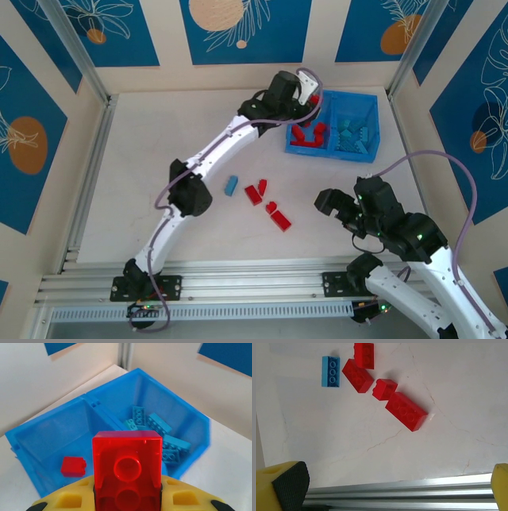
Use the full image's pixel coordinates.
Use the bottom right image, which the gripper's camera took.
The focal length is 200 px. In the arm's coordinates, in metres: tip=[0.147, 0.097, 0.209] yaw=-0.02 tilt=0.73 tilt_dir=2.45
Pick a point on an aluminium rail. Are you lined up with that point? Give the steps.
Aluminium rail: pixel (402, 489)
Going straight down, the gripper lands at: (486, 422)
Error right in the picture ≈ -0.135 m
Error up in the picture ≈ -0.130 m
Picture right, in the arm's axes = (cos(yaw), sin(yaw)) = (cos(-0.02), sin(-0.02)) = (1.000, -0.020)
Picture up, in the arm's axes = (-sin(yaw), cos(yaw)) = (0.020, 1.000)
Move = error right × picture right + error up × picture up = -0.135 × (1.000, -0.020) + (-0.130) × (0.020, 1.000) = (-0.138, -0.127) m
Target = tip + move = (0.147, 0.097) + (-0.138, -0.127) = (0.009, -0.030) m
Length of the move = √((-0.138)² + (-0.127)²) = 0.188 m
Lined up (within 0.02 m)? 0.188 ≥ 0.02, so no
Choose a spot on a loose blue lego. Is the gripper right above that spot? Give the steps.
Loose blue lego: pixel (331, 371)
Going straight down, the gripper lands at: (486, 422)
Error right in the picture ≈ -0.305 m
Error up in the picture ≈ 0.084 m
Picture right, in the arm's axes = (cos(yaw), sin(yaw)) = (cos(-0.02), sin(-0.02)) = (1.000, -0.020)
Picture up, in the arm's axes = (-sin(yaw), cos(yaw)) = (0.020, 1.000)
Move = error right × picture right + error up × picture up = -0.305 × (1.000, -0.020) + 0.084 × (0.020, 1.000) = (-0.303, 0.090) m
Target = tip + move = (0.147, 0.097) + (-0.303, 0.090) = (-0.156, 0.187) m
Length of the move = √((-0.303)² + 0.090²) = 0.316 m
Lined up (within 0.02 m)? 0.316 ≥ 0.02, so no
